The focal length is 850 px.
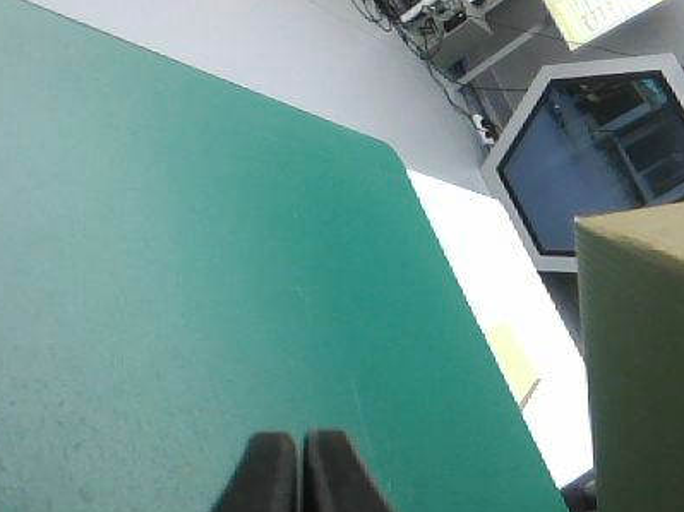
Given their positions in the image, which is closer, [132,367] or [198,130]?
[132,367]

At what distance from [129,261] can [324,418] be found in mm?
191

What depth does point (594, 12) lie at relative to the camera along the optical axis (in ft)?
15.765

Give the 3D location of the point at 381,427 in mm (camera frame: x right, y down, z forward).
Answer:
(32, 138, 682)

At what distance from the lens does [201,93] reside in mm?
722

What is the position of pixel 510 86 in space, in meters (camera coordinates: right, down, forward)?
(1.014, -1.030, 5.236)

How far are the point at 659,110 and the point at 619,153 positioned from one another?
27.5 centimetres

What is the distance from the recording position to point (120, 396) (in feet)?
1.540

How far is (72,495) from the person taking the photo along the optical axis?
1.347ft

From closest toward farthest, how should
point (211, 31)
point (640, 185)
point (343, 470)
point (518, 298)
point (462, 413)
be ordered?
point (343, 470), point (462, 413), point (518, 298), point (211, 31), point (640, 185)

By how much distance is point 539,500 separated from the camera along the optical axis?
856 millimetres

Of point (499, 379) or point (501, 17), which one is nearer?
point (499, 379)

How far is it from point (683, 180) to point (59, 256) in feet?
14.067

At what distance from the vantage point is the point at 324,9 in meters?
3.797

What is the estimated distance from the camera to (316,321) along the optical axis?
2.244 feet

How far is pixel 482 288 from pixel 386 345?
0.940 metres

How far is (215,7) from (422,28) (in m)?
2.350

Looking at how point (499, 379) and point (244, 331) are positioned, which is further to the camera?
point (499, 379)

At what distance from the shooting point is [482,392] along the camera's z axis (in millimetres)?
876

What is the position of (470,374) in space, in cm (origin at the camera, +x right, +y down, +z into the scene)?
(13.2, 12.2, 87.7)

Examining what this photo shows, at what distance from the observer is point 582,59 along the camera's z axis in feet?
16.631

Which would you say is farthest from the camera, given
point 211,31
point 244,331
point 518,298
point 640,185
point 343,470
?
point 640,185

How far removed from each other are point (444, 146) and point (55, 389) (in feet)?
12.952
